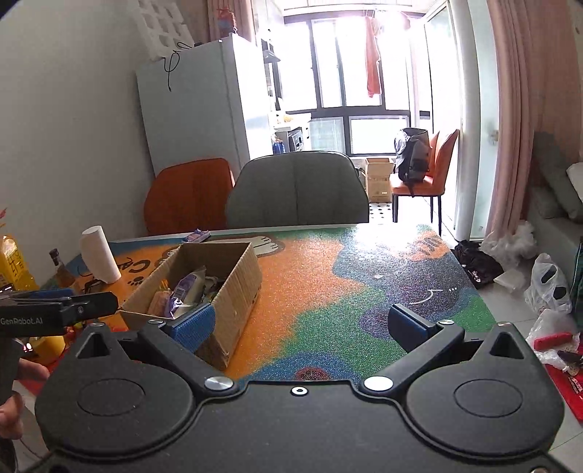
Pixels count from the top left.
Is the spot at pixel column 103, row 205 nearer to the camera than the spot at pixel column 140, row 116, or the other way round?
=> spot at pixel column 103, row 205
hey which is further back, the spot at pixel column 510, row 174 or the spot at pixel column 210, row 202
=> spot at pixel column 510, row 174
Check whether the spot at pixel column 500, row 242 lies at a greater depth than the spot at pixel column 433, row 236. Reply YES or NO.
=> YES
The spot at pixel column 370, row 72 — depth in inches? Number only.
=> 89
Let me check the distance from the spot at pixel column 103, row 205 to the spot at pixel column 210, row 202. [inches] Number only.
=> 19
